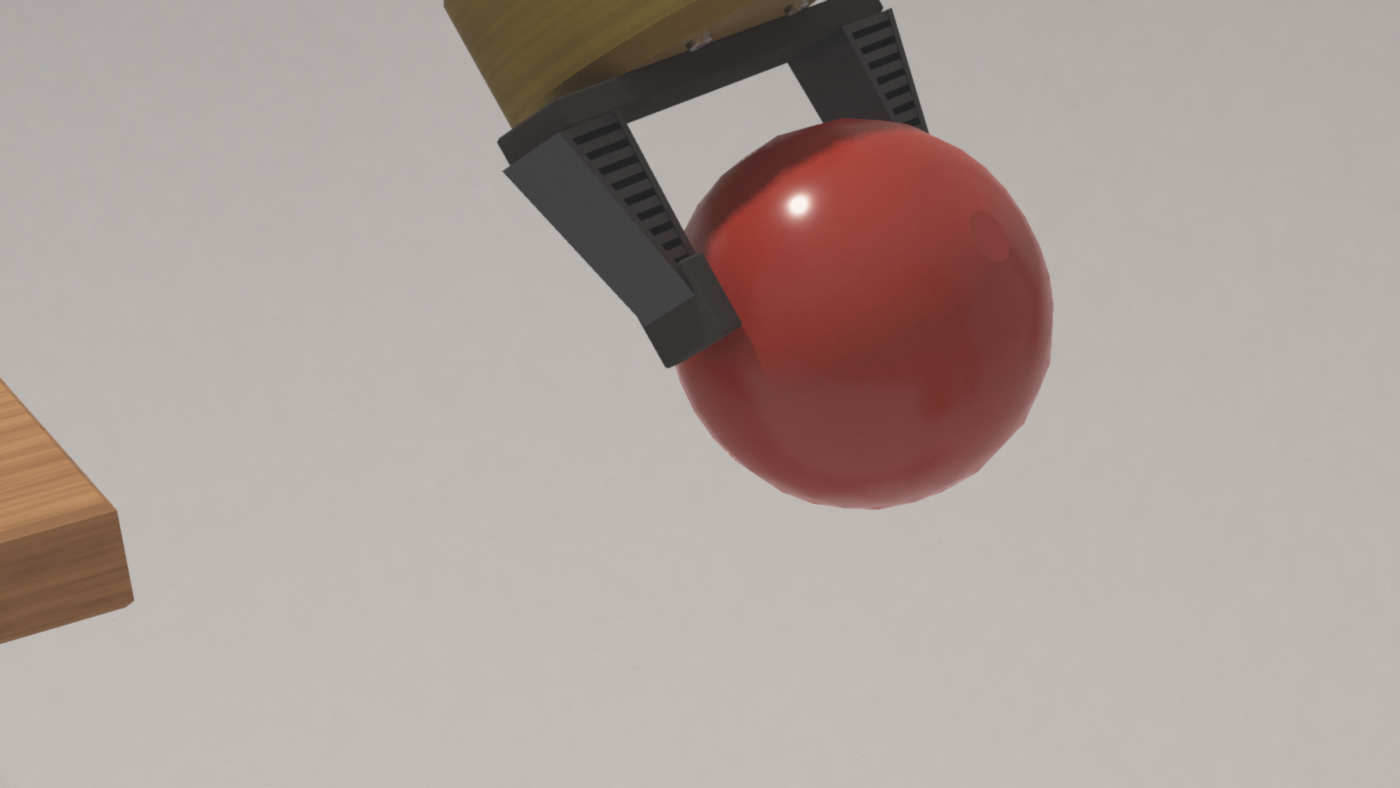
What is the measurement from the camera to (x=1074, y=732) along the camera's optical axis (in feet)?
6.776

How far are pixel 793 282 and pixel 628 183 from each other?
3.6 centimetres

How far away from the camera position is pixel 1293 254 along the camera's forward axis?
8.687 ft

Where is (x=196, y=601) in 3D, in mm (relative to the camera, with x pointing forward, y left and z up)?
(2345, 297, -122)

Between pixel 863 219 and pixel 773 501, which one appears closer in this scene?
pixel 863 219

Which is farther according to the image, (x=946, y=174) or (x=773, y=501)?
(x=773, y=501)

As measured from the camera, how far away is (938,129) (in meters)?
2.965

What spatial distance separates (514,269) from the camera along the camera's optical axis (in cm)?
279.7

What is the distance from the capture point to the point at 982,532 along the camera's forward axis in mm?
2304

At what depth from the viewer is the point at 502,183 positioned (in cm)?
296.9

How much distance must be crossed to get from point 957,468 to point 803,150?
6.6cm

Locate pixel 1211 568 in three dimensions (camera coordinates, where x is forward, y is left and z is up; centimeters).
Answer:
(222.5, -28.6, -9.8)

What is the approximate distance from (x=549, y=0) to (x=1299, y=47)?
92.99 inches

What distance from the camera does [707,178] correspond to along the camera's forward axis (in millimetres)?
2925

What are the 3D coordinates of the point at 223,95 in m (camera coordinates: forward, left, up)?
(3.252, 0.390, 0.244)

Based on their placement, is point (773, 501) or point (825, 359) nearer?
point (825, 359)

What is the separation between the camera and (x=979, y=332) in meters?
0.734

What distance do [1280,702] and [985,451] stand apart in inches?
53.20

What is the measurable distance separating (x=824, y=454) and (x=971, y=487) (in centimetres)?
163.3

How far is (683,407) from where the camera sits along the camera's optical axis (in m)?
2.529

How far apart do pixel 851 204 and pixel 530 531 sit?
5.440 feet
